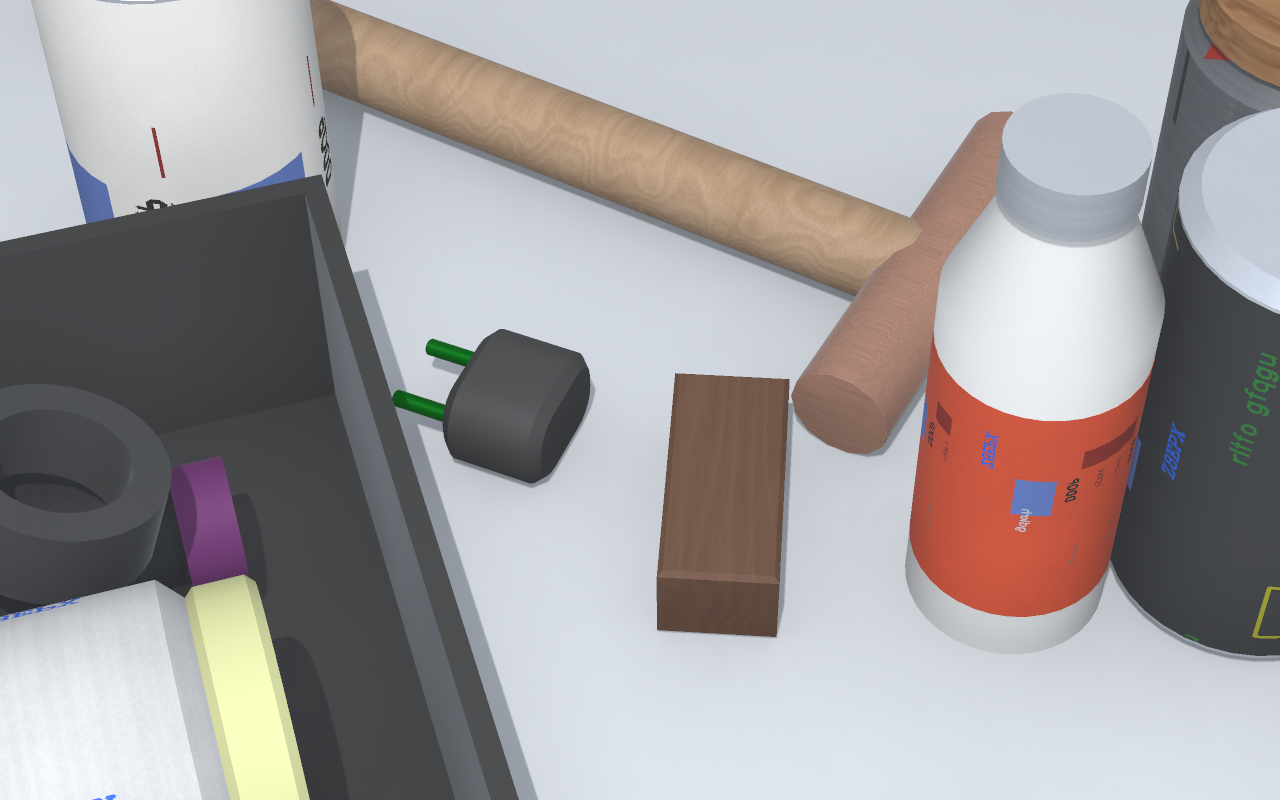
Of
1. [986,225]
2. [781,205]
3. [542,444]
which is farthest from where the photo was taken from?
[781,205]

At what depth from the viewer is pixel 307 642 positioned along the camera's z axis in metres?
0.584

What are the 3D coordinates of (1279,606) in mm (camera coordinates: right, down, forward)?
(146, 47, 562)

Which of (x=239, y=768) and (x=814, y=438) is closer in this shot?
(x=239, y=768)

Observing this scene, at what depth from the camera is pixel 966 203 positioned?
25.47 inches

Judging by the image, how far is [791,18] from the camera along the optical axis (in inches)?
29.02

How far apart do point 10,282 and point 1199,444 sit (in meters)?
0.274

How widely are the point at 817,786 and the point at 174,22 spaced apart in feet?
0.752

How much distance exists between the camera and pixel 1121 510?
582 millimetres

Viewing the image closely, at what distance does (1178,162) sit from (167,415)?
26.2 cm

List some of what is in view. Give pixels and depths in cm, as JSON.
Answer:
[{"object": "charger", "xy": [508, 403], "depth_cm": 60.4}, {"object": "bottle", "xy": [1037, 382], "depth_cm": 51.2}]

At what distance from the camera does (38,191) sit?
690 millimetres

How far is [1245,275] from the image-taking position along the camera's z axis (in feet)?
1.637

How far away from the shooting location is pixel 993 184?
2.140ft

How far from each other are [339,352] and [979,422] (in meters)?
0.158

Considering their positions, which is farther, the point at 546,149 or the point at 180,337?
the point at 546,149

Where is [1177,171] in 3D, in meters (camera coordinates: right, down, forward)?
(0.135, -0.057, 0.618)

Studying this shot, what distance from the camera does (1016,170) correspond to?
0.488 metres
